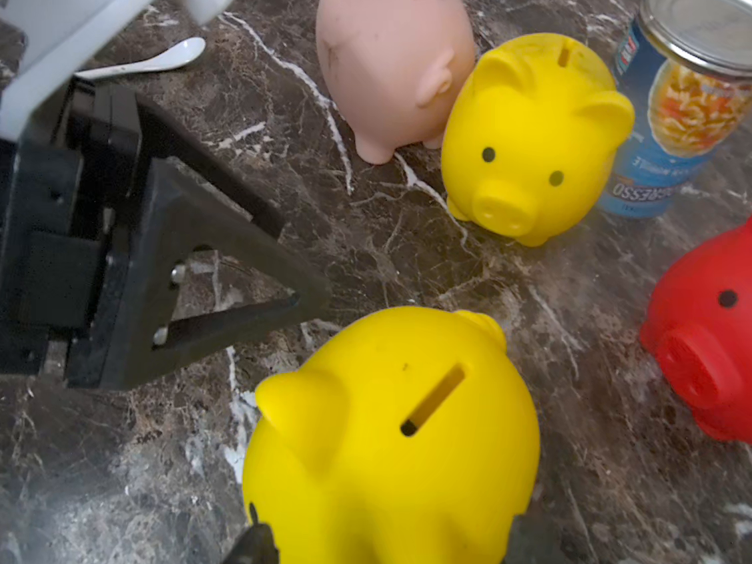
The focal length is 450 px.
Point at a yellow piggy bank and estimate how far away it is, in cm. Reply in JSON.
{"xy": [396, 441], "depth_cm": 12.9}
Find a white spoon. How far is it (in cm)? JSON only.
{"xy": [187, 49], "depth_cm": 35.5}
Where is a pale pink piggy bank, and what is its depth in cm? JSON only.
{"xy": [396, 38], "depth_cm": 25.7}
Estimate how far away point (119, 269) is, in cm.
12.3
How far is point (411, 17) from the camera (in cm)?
25.6
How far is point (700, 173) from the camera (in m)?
0.355
